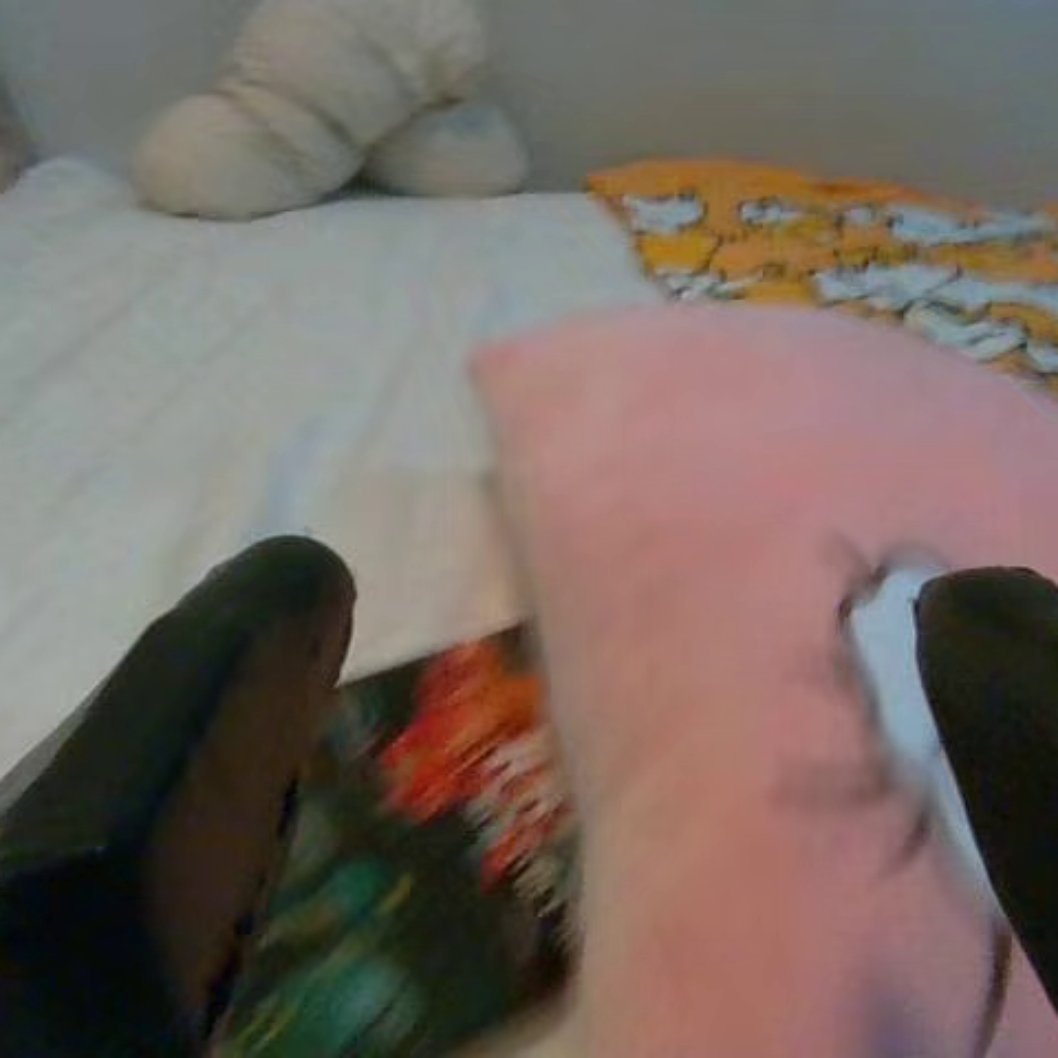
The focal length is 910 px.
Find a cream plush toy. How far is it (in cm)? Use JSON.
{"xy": [320, 100], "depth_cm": 102.7}
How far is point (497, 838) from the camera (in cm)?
29.8
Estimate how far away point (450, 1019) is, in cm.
25.1
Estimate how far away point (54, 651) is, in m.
0.37
